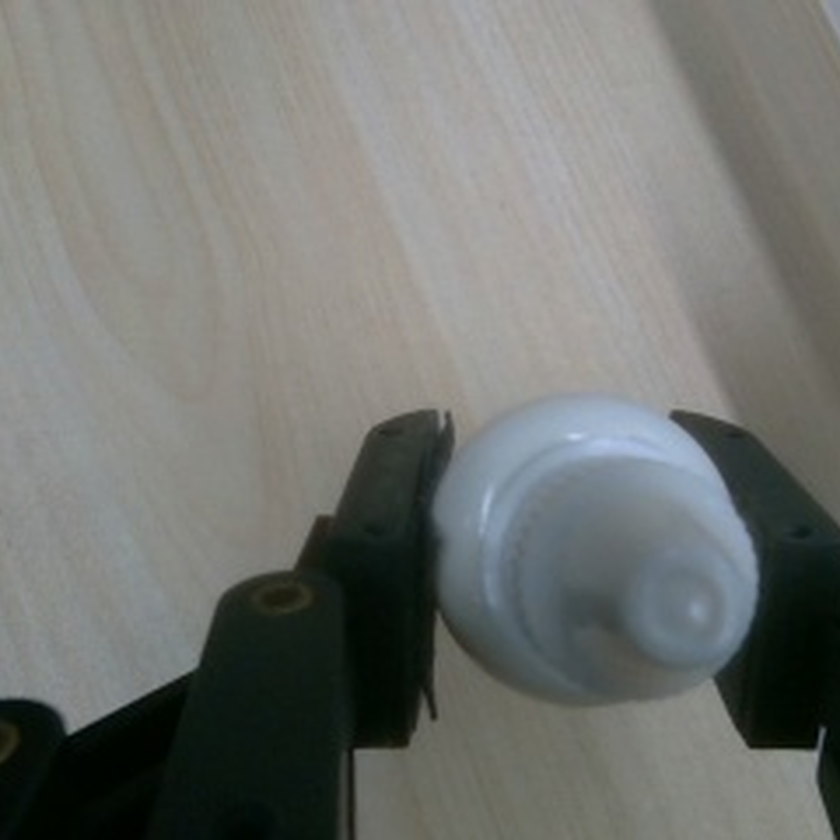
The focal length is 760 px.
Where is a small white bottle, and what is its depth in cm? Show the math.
Location: (589, 547)
Endpoints: (440, 557), (755, 543)
Size in the image = sqrt((755 - 440)^2 + (557 - 543)^2) = 315 px
Physical size ≈ 3.1 cm
Distance from the camera = focal length * physical size / size in the image = 760 * 3.1 / 315 = 7.5 cm
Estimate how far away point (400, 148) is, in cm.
15.4
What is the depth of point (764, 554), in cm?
7.4
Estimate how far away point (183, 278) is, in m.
0.148
